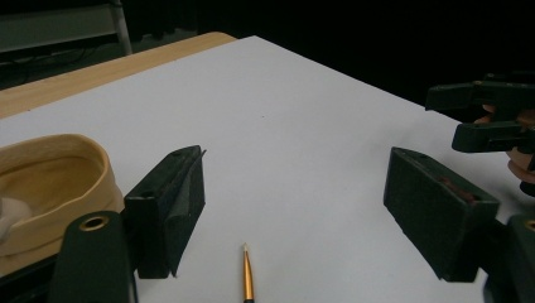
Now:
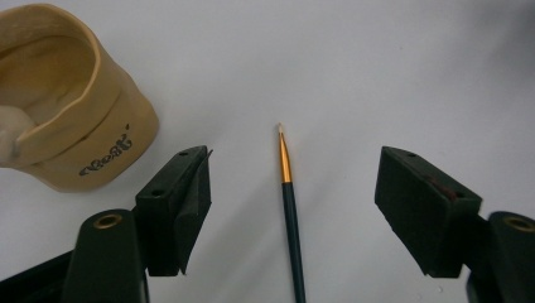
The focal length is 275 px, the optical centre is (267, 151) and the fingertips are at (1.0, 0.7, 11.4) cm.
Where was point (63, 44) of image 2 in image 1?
[74, 164]
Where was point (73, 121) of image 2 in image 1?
[67, 216]
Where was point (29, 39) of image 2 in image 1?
[51, 157]
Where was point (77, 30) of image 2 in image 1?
[94, 153]
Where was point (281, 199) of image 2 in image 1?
out of view
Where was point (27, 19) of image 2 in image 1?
[58, 143]
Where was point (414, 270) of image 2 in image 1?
out of view
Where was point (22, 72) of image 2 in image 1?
[29, 182]
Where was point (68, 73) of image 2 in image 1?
[65, 188]
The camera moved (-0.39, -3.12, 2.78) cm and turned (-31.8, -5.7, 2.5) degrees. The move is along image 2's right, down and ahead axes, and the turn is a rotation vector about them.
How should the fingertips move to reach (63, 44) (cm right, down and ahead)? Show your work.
Same point in image 1: (74, 164)
Lens distortion: small
Without the rotation = (74, 164) rotated by (31.8, 5.7, -2.5) degrees = (89, 12)
Disparity in y = 12 - 44 = -32 px
Pixels from centre = 12 - 151 = -139 px
Depth = (focal length * move down - pixels from centre * move ahead) / disparity = (275 * (-3.12) - (-139) * 2.78) / (-32) = (-858 - (-386.42)) / (-32) = -471.58 / (-32) = 14.7 cm
Right of the camera = (x - centre x) * depth / focal length = (63 - 267) * 14.7 / 275 = -10.9 cm
Down from the camera = (y - centre y) * depth / focal length = (44 - 151) * 14.7 / 275 = -5.7 cm
Offset = (right, down, depth) - fingertips = (-10.9, -5.7, 14.7) - (1.0, 0.7, 11.4) = (-11.9, -6.4, 3.3) cm
Would closing now pinch that exact spot? no
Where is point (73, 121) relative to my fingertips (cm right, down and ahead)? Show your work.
Same point in image 1: (67, 216)
Lens distortion: small
Without the rotation = (67, 216) rotated by (31.8, 5.7, -2.5) degrees = (103, 68)
Disparity in y = 68 - 121 = -53 px
Pixels from centre = 68 - 151 = -83 px
Depth = (focal length * move down - pixels from centre * move ahead) / disparity = (275 * (-3.12) - (-83) * 2.78) / (-53) = (-858 - (-230.74)) / (-53) = -627.26 / (-53) = 11.8 cm
Right of the camera = (x - centre x) * depth / focal length = (73 - 267) * 11.8 / 275 = -8.3 cm
Down from the camera = (y - centre y) * depth / focal length = (121 - 151) * 11.8 / 275 = -1.3 cm
Offset = (right, down, depth) - fingertips = (-8.3, -1.3, 11.8) - (1.0, 0.7, 11.4) = (-9.3, -2.0, 0.4) cm
Would closing now pinch that exact spot? no
